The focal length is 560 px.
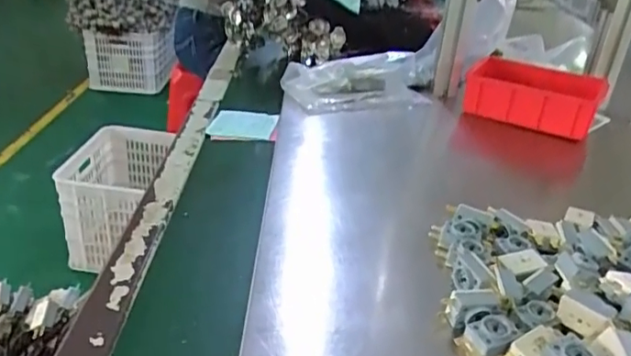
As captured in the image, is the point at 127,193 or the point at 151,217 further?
the point at 127,193

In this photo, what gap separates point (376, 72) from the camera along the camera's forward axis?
974 millimetres

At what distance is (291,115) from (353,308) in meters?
0.406

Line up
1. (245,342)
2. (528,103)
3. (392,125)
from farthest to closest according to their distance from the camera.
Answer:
1. (392,125)
2. (528,103)
3. (245,342)

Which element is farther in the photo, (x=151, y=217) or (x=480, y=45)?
(x=480, y=45)

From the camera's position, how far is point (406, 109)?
0.935 m

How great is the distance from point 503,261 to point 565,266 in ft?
0.171

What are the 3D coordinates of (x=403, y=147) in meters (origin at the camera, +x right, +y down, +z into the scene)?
(0.162, -0.057, 1.025)

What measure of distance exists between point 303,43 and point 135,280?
2.228 ft

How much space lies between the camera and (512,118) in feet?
2.880

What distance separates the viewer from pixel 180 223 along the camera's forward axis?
597 millimetres

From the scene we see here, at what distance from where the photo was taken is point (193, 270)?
1.727 feet

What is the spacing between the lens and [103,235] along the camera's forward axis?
1671mm

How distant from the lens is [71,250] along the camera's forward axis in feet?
5.572

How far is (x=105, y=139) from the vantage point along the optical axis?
1.872 meters

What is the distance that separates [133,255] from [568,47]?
0.803 meters

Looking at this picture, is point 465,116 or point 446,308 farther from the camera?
point 465,116

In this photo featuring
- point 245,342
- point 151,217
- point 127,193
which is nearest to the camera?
point 245,342

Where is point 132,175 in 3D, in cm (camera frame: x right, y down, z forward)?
(-66.8, -0.8, 202.9)

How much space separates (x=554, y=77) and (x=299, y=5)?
48.4cm

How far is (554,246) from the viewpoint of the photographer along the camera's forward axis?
55.3 centimetres

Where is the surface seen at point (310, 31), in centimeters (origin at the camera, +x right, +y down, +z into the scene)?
(-1.0, -28.0, 106.2)

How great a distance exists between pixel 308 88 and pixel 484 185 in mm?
383
